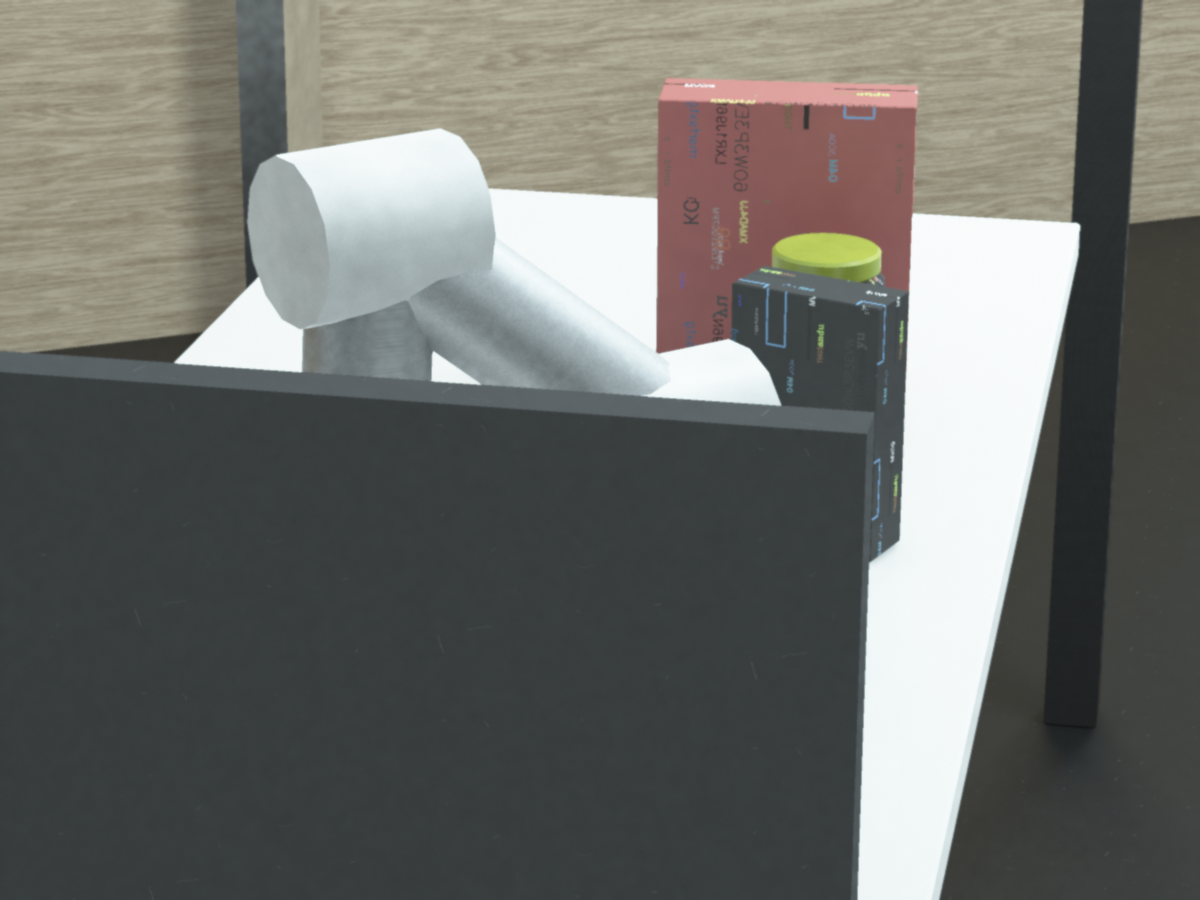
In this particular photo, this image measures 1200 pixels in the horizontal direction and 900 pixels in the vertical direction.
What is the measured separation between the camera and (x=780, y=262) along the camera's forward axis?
2061mm

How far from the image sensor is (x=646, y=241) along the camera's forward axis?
253.4 centimetres

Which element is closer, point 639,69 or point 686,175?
point 686,175

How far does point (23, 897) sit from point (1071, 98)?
4038 mm

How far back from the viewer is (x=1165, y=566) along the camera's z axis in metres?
3.82

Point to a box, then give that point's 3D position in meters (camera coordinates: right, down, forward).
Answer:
[772,186], at (0.114, -0.174, 2.164)

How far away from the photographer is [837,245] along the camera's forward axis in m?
2.08

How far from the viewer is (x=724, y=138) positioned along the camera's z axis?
2.16 m

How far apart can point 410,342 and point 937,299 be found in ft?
3.21

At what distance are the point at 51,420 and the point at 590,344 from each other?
1.567 ft

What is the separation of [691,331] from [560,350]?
71.2 cm

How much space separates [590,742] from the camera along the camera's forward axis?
1.07 m

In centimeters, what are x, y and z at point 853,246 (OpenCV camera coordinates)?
(16.0, -12.9, 207.9)

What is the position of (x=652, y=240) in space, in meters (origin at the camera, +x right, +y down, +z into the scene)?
(0.041, -0.162, 2.536)

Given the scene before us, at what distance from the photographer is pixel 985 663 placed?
1822 millimetres

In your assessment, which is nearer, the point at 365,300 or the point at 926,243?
the point at 365,300

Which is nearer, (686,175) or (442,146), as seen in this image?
(442,146)

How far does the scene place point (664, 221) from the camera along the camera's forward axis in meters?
2.18
